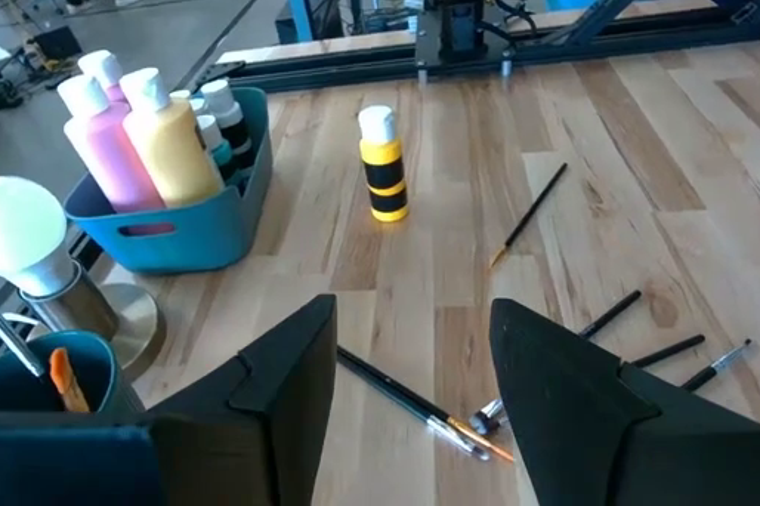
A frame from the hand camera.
Question: From end to end, how long is the yellow bottle near (x=158, y=123)?
[A] 0.071 m [B] 0.102 m
Answer: B

Question: Ignore everything else; how wide is the yellow bottle near (x=158, y=123)?
[A] 0.032 m [B] 0.046 m [C] 0.064 m
Answer: B

Question: checking depth order, the yellow bottle near (x=158, y=123) or the dark cup near (x=5, y=388) nearer the camera?
[A] the yellow bottle [B] the dark cup
Answer: B

